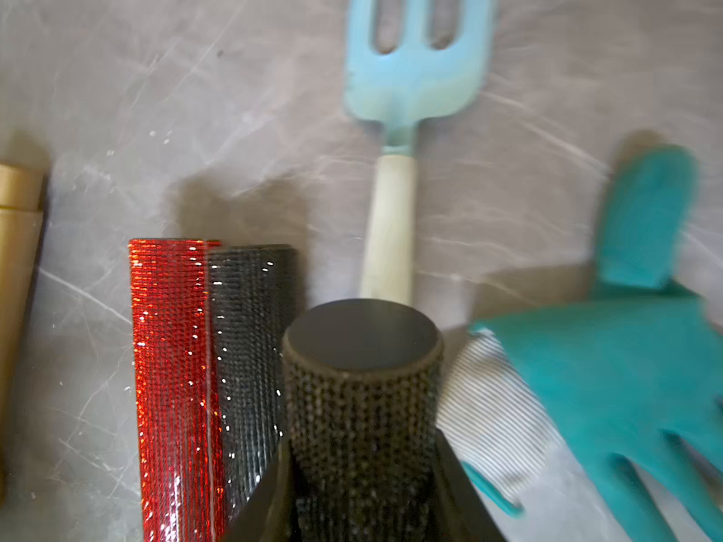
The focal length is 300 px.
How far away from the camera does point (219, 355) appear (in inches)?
5.60

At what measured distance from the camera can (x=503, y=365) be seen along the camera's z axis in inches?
5.45

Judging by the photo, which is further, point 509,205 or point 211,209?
point 211,209

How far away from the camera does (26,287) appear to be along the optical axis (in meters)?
0.18

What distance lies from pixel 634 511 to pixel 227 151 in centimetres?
25.2

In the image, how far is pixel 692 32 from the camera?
0.13 meters

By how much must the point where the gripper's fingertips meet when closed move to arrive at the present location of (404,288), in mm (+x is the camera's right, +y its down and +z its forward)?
(22, -43, 52)

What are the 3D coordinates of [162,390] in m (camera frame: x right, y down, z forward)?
(-0.098, 0.055, 0.148)

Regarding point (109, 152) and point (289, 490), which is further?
point (109, 152)

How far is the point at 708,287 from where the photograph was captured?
0.14 meters

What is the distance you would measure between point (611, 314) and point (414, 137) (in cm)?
11.1

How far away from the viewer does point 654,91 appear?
0.14 meters

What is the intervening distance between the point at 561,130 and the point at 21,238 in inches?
11.45

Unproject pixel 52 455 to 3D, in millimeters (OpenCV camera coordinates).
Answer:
(-208, 116, 200)

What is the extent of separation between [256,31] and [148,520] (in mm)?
244

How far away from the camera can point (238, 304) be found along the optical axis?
0.457 feet

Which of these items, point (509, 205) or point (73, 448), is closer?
point (509, 205)

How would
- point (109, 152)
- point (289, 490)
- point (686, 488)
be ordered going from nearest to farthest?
1. point (289, 490)
2. point (686, 488)
3. point (109, 152)

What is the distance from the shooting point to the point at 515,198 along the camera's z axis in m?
0.15

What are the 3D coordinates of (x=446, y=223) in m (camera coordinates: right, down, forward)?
(0.042, -0.022, 0.153)

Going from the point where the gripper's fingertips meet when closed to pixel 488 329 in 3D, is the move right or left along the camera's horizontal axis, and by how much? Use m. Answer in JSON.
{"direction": "right", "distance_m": 0.057}

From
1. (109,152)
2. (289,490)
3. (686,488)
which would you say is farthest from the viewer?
(109,152)

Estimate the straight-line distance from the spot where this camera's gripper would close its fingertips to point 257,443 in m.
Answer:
0.07

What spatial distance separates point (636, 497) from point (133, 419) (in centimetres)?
27.0

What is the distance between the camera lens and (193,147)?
0.17 meters

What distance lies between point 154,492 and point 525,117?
25.2cm

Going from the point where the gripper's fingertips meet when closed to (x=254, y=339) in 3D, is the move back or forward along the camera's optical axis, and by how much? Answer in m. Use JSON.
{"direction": "forward", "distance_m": 0.046}
